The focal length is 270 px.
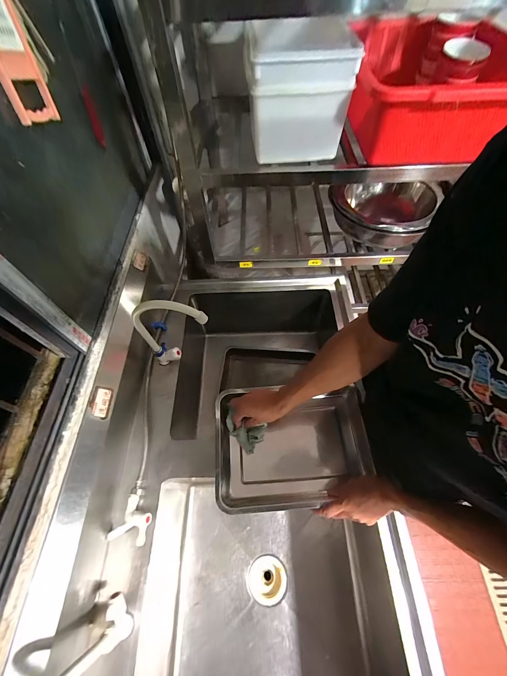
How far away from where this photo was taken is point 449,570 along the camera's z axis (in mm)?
1133

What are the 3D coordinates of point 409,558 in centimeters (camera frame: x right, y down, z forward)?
(68.3, 96.5, 117.1)

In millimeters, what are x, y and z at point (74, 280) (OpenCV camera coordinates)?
(-425, -136, 636)

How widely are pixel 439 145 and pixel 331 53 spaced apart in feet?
1.04

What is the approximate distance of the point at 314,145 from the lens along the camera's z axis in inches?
26.28

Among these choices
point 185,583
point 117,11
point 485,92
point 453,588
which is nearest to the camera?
point 485,92

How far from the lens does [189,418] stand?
2.545 ft

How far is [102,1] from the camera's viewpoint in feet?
2.07

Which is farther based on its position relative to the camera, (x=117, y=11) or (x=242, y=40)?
(x=242, y=40)

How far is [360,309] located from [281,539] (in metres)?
0.92

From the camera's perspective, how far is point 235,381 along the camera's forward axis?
3.479ft

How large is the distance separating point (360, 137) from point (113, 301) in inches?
29.31

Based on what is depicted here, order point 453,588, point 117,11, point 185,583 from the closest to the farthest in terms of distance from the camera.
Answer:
point 117,11
point 185,583
point 453,588

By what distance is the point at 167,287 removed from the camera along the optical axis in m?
0.97

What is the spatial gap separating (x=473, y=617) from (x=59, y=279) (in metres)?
1.86

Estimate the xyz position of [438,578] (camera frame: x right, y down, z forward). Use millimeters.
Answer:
(776, 1012, 1125)

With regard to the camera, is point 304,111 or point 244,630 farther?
point 244,630

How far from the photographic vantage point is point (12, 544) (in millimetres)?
461

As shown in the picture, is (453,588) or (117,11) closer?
(117,11)

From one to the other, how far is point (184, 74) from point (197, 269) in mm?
731

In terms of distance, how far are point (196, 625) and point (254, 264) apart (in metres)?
1.06

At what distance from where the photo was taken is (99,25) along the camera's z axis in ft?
2.15

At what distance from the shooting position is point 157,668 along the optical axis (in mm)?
664
